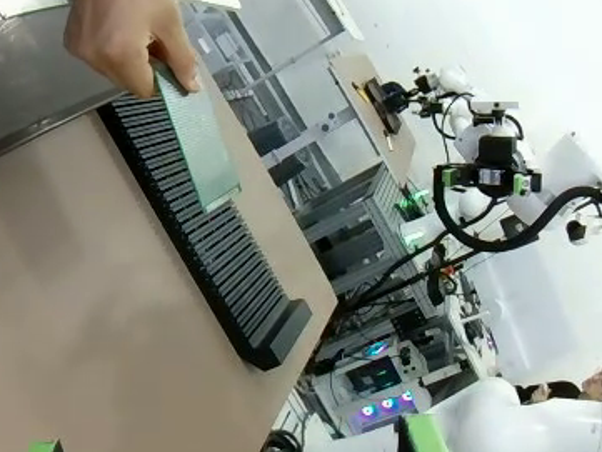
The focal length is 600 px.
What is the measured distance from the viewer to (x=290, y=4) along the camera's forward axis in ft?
14.012

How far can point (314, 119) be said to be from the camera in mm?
4457

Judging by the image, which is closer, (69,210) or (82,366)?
(82,366)

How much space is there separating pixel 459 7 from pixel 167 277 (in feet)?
13.261

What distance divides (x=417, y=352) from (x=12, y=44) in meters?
2.621

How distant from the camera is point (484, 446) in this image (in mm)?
882

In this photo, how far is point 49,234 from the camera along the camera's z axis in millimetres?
561

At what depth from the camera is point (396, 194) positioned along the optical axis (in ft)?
9.515

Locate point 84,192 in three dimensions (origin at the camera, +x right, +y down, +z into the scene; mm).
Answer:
(-240, -40, 643)

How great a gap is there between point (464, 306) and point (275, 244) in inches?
77.34

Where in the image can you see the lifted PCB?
(204, 139)

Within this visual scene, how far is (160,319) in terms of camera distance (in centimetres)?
66.4

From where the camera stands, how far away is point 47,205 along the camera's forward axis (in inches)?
22.78

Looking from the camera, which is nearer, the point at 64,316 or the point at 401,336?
the point at 64,316

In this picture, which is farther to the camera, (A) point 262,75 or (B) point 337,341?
(A) point 262,75

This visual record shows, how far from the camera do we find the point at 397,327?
2876 mm

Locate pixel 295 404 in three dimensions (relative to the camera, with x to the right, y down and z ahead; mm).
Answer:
(-5, 321, 1062)

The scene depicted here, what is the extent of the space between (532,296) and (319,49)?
225.3 cm
